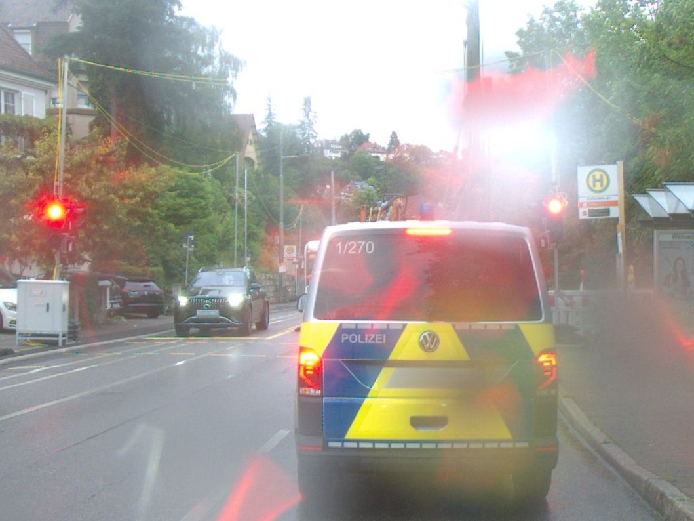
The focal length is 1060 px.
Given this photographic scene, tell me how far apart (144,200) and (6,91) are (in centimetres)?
1147

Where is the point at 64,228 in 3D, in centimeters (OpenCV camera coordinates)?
(-625, -67, 2386)

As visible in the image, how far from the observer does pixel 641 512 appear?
7.28m

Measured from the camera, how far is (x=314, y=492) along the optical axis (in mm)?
7003

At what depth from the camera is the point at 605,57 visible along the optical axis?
31.5 meters

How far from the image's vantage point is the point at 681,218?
1583 centimetres

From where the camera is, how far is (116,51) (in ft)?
143

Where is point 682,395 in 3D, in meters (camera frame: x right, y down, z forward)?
(4.23, 1.62, 13.11)

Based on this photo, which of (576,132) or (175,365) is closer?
(175,365)

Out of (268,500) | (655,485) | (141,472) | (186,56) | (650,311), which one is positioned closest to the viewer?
(268,500)

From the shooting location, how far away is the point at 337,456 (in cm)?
693

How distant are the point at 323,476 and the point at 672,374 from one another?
10224 mm

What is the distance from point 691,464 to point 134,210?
24.9m

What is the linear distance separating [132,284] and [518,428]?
3074 centimetres

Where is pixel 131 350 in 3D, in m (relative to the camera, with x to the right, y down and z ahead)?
(-4.53, 1.80, 22.51)

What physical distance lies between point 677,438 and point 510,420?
3645 millimetres

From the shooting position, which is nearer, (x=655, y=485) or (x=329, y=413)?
(x=329, y=413)

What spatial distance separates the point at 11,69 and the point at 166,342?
19.1 m

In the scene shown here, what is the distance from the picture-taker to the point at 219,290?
28506 mm

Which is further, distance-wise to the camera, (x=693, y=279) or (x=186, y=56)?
(x=186, y=56)

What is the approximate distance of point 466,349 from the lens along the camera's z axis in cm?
694

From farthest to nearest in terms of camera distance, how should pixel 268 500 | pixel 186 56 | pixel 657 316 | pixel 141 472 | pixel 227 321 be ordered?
1. pixel 186 56
2. pixel 227 321
3. pixel 657 316
4. pixel 141 472
5. pixel 268 500

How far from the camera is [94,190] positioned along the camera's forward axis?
28.9 meters
